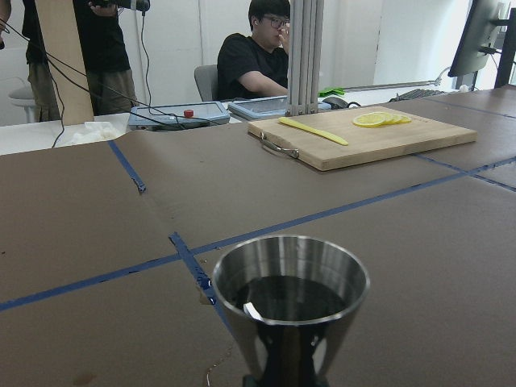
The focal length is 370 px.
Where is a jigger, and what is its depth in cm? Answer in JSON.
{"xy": [291, 292], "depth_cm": 19.9}
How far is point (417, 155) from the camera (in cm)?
58.3
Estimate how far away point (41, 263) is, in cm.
32.8
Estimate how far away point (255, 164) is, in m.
0.552
